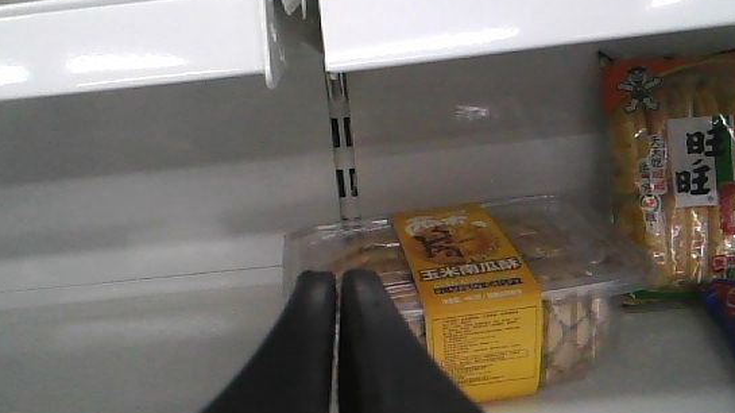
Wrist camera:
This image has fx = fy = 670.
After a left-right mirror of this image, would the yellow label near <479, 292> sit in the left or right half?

Left

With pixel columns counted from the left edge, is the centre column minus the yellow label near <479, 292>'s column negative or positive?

Negative

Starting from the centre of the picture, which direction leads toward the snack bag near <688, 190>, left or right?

Right

